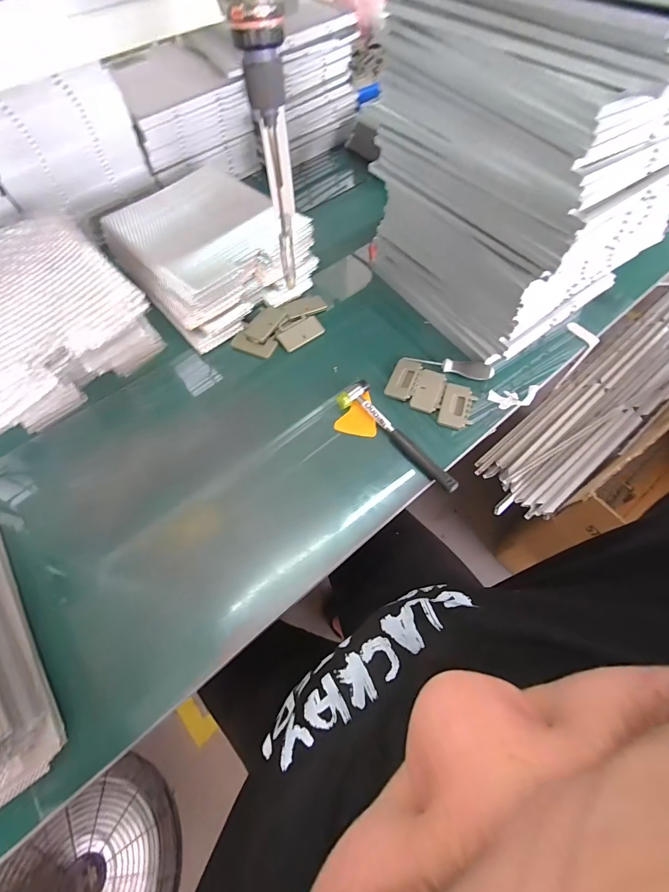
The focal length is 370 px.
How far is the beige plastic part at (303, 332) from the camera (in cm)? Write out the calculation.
Endpoints: (280, 344), (319, 320)
Physical size: about 9.1 cm
Size in pixels = sqrt((319 - 280)^2 + (344 - 320)^2) = 46 px
Distance = focal length * physical size / size in pixels = 370 * 9.1 / 46 = 73.2 cm
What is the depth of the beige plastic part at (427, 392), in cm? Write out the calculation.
Endpoints: (435, 371), (421, 412)
Physical size: about 7.7 cm
Size in pixels = sqrt((435 - 421)^2 + (412 - 371)^2) = 43 px
Distance = focal length * physical size / size in pixels = 370 * 7.7 / 43 = 66.3 cm
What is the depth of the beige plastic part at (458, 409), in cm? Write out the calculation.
Endpoints: (463, 385), (450, 428)
Physical size: about 7.9 cm
Size in pixels = sqrt((463 - 450)^2 + (428 - 385)^2) = 45 px
Distance = focal length * physical size / size in pixels = 370 * 7.9 / 45 = 65.0 cm
